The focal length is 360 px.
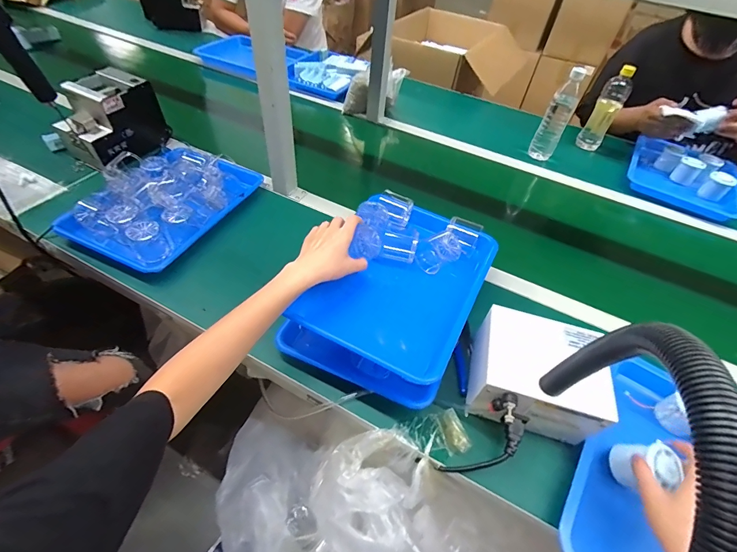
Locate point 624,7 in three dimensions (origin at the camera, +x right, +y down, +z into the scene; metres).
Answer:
(1.442, -1.513, 2.044)

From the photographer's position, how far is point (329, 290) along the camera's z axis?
541 millimetres

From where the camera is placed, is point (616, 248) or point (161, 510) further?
point (616, 248)

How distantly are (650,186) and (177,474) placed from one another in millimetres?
1537

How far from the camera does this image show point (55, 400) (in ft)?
2.419

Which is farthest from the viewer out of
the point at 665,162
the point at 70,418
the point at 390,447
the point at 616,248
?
the point at 616,248

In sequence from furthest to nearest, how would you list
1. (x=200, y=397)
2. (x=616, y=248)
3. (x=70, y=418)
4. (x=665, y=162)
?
(x=616, y=248), (x=665, y=162), (x=70, y=418), (x=200, y=397)

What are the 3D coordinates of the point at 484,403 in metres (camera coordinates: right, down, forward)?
(0.152, 0.167, 0.476)

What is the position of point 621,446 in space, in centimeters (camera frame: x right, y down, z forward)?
(33.7, 22.7, 48.2)

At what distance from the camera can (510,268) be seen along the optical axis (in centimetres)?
121.8

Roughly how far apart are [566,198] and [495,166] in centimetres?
29.0

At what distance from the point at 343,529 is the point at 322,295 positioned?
1.006 ft

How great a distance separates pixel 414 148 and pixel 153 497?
129.5cm

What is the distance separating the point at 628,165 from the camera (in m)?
1.013

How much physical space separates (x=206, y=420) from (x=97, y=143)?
2.575 ft

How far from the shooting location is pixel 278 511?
529mm

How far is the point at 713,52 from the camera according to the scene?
871 millimetres

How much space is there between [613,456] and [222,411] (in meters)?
1.006

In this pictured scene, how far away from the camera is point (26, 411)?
2.329ft

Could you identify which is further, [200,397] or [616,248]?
[616,248]

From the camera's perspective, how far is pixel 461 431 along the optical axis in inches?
19.26

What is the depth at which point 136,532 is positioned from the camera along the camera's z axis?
1022mm

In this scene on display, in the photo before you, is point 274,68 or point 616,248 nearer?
point 274,68
